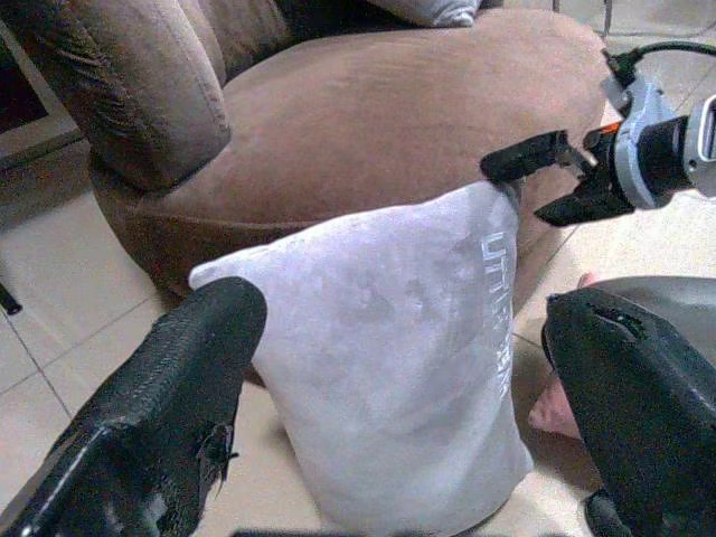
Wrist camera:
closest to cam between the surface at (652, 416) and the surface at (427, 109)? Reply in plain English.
Closer: the surface at (652, 416)

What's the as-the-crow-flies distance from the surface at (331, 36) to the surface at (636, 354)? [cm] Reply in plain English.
Close to 83.2 centimetres.

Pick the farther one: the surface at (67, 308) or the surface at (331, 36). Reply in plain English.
Farther: the surface at (67, 308)

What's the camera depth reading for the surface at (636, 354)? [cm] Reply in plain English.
It's about 7.2 centimetres away.

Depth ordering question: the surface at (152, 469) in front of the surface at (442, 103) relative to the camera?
yes

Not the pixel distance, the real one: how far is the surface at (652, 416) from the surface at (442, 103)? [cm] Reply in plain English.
It comes to 46.9 centimetres.

